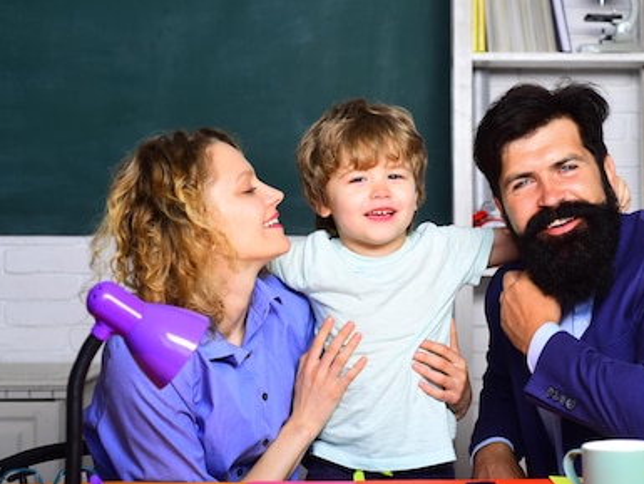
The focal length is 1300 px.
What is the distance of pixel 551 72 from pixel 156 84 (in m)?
1.15

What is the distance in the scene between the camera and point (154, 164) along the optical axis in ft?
8.03

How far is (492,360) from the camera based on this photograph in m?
2.65

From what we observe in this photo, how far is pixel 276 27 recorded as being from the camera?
12.6ft

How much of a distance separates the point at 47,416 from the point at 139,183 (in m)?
1.14

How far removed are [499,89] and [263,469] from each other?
5.76ft

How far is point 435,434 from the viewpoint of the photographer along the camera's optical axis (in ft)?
8.60

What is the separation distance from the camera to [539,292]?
2.39 metres

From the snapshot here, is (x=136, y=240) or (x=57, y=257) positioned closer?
(x=136, y=240)

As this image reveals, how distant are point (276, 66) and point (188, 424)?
5.85 feet

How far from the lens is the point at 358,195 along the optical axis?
2678 millimetres

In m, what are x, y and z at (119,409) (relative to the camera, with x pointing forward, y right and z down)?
(2.23, -0.34, 0.28)

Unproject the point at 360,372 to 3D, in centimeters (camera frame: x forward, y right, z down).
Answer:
(258, 8, 26)

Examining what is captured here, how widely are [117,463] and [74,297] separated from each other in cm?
166

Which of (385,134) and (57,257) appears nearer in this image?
(385,134)

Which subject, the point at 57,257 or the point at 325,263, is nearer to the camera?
the point at 325,263

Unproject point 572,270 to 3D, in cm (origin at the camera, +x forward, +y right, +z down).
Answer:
(235, 46, 5)

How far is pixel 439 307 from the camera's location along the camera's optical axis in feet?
8.81

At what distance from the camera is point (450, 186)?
3757 mm

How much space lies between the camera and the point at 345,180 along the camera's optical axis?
2.70 m

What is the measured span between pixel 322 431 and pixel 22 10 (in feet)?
6.17
